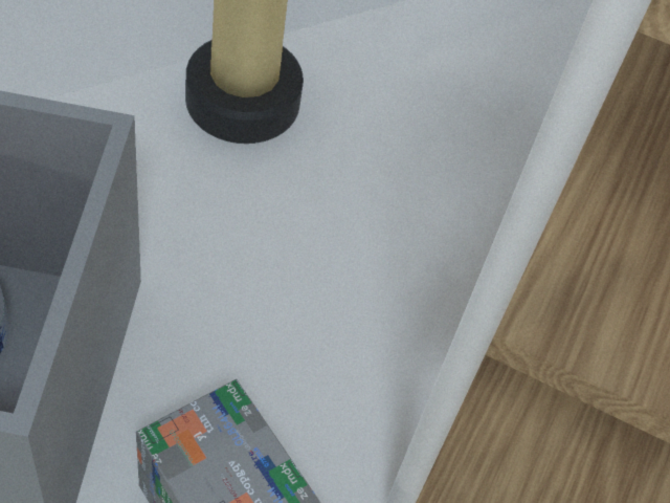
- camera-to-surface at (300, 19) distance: 191.1 centimeters
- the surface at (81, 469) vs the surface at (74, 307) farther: the surface at (81, 469)
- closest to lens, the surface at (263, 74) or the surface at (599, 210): the surface at (599, 210)
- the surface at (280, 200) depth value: 81.3 centimeters
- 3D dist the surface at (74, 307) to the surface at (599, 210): 26.5 centimeters
